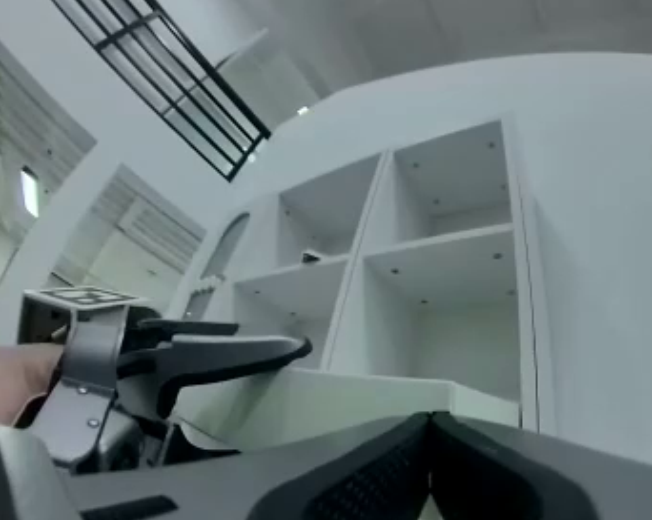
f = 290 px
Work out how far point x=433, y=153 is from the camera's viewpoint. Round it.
Roughly 60 centimetres.

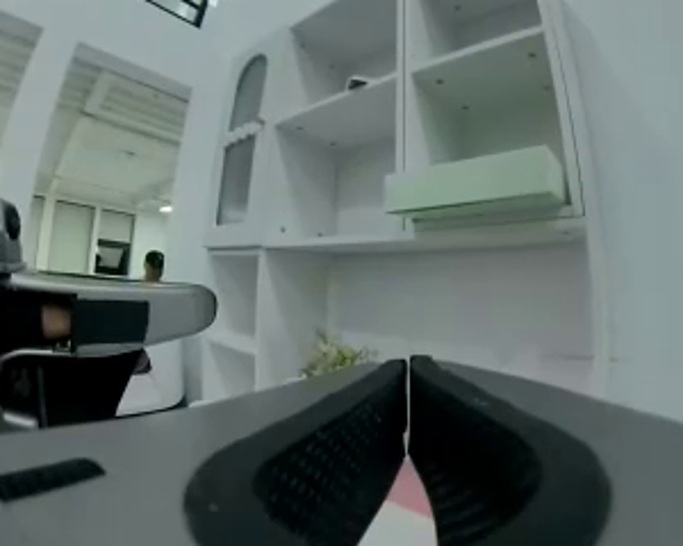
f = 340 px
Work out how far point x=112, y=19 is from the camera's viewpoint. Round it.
Roughly 150 centimetres.

